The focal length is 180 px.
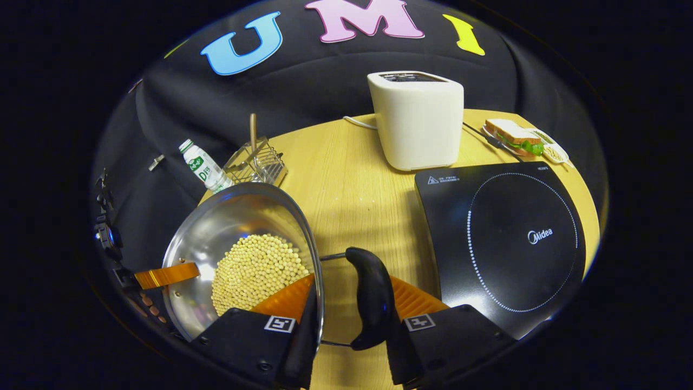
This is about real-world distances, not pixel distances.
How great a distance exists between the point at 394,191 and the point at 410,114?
13.4 cm

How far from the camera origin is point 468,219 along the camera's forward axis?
0.482ft

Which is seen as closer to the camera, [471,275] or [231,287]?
[471,275]

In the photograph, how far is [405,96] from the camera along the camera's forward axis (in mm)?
168

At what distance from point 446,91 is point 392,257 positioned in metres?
0.25

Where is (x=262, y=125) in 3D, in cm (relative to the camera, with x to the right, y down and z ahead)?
(-33.0, -32.5, 56.2)

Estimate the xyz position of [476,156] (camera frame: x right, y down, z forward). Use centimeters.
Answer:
(25.1, -9.4, 26.3)

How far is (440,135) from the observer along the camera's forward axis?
0.678 ft

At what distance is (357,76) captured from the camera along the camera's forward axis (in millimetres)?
448

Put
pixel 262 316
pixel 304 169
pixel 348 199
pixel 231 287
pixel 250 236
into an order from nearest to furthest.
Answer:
1. pixel 262 316
2. pixel 231 287
3. pixel 250 236
4. pixel 348 199
5. pixel 304 169

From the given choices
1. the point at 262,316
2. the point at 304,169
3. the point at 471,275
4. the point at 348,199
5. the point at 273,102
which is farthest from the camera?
the point at 273,102

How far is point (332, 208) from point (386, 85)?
0.713ft

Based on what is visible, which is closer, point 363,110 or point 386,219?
point 386,219

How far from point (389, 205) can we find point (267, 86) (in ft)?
1.98

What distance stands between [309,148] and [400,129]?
10.78 inches

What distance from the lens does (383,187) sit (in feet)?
0.90

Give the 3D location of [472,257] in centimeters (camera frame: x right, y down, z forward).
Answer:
(11.4, 6.0, 12.1)

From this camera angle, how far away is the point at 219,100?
0.43m

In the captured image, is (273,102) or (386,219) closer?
(386,219)

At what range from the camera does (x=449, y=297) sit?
4.14 inches

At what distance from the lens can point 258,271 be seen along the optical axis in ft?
0.59

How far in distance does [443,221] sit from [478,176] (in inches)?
3.66

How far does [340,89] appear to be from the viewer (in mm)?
489
